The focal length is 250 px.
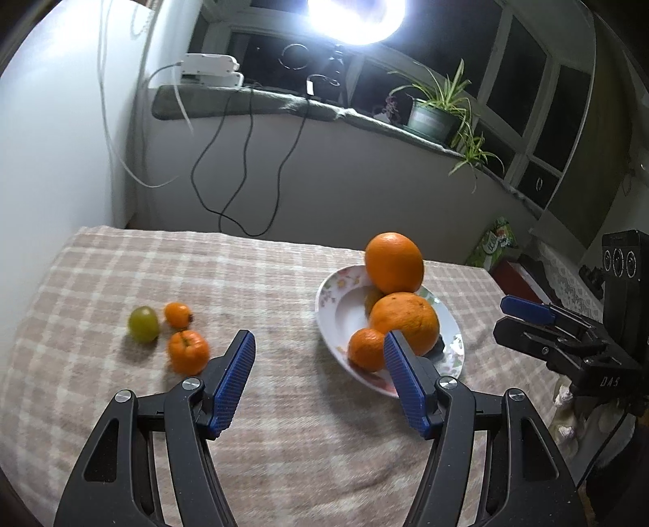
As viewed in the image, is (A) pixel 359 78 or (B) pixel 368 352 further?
(A) pixel 359 78

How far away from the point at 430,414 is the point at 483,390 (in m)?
0.26

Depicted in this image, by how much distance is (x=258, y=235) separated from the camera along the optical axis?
2.155 ft

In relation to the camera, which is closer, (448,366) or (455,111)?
(448,366)

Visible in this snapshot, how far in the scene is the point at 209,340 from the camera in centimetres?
21.1

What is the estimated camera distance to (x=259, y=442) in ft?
0.50

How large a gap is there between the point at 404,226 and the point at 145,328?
28.69 inches

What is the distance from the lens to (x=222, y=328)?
0.23 meters

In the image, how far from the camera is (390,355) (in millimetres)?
107

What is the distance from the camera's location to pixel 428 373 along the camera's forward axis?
0.270 ft

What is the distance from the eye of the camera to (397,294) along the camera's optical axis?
0.24 meters

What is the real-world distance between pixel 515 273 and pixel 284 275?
906 millimetres

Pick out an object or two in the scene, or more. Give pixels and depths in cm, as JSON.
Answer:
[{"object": "table", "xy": [122, 264], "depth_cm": 23.5}]

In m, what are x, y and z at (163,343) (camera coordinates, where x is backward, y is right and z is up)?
(-0.192, -0.146, -0.069)

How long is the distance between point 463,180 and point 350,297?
2.134 feet

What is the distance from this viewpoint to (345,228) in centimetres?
70.3

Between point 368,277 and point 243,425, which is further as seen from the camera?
point 368,277

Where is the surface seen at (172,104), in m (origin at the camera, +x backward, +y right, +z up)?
(-0.371, -0.310, 0.348)
